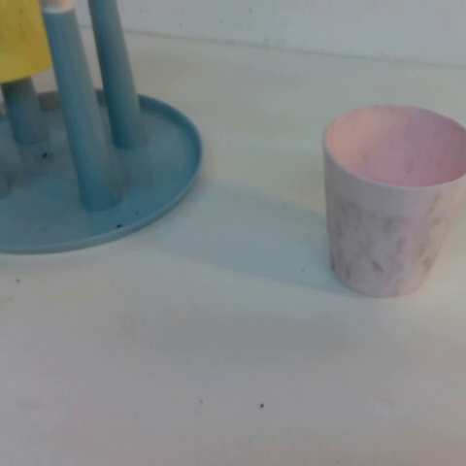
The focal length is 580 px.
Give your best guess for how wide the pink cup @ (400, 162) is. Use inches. About 2.8in.
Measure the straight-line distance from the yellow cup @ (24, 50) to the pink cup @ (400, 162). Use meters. About 0.258m.
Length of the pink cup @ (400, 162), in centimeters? About 10.7cm.
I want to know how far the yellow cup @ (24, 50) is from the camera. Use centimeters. About 38.7cm.
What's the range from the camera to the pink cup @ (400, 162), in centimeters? About 33.8cm.
